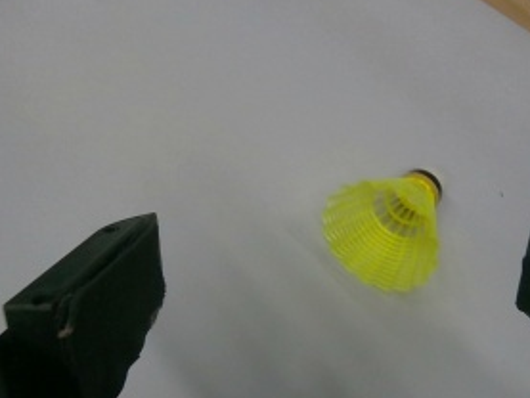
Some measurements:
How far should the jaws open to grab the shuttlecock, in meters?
0.066

